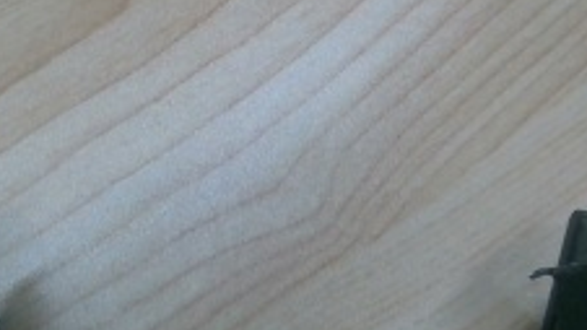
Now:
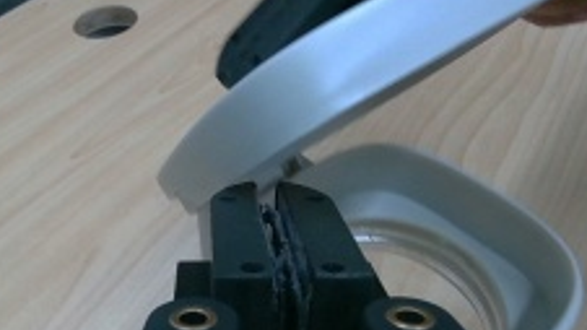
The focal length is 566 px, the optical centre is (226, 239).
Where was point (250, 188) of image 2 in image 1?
moved
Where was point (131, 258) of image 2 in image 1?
out of view
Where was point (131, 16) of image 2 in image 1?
out of view
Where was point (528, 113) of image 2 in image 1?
out of view
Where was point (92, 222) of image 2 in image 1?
out of view
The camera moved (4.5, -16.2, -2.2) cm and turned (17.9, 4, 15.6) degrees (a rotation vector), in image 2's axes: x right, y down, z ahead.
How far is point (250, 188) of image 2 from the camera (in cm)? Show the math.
Match in image 1: it moved, so can't triangulate
Depth ≈ 11.6 cm
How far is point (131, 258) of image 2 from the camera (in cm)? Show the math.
Match in image 1: out of view, so can't triangulate
Depth ≈ 27.7 cm
